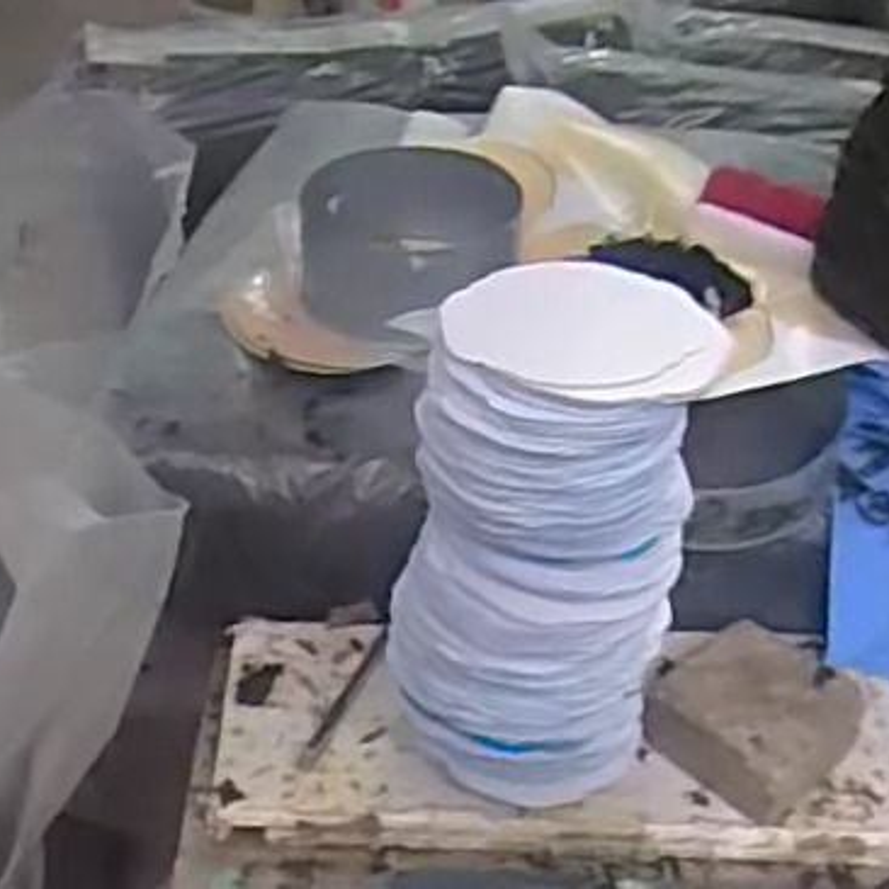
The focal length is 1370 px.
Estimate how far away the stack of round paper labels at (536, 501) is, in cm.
78.5
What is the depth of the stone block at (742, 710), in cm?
84.7
